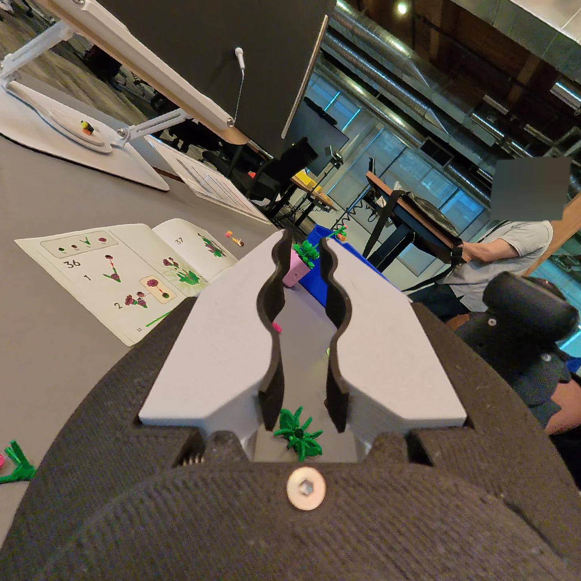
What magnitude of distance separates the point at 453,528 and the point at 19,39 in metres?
4.415

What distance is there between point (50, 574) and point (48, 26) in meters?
6.126

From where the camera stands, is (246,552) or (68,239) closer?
(246,552)

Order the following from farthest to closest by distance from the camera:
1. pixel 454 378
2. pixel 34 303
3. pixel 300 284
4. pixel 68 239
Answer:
pixel 300 284
pixel 68 239
pixel 34 303
pixel 454 378

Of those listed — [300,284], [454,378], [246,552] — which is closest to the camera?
[246,552]

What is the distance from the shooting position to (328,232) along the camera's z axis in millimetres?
632

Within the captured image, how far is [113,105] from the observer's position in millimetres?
3393

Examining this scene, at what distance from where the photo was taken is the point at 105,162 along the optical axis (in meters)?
0.408

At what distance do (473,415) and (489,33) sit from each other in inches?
187.86

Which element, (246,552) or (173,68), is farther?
(173,68)

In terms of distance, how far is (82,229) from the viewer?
0.282 metres

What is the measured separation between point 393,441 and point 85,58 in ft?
18.480

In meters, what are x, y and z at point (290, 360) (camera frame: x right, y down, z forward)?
(0.002, 0.074, 0.357)

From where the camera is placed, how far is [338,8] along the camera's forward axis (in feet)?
14.638

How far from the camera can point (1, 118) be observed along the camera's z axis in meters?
0.319

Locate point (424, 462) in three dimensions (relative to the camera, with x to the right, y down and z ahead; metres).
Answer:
(0.025, 0.032, 0.061)

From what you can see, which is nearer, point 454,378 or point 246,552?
point 246,552

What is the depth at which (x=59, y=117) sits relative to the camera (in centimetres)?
39.3

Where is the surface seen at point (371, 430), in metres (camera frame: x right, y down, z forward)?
(0.018, 0.030, 0.072)

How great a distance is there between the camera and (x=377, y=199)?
2101 mm

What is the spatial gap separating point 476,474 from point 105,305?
0.236 meters

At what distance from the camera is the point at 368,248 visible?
70.44 inches
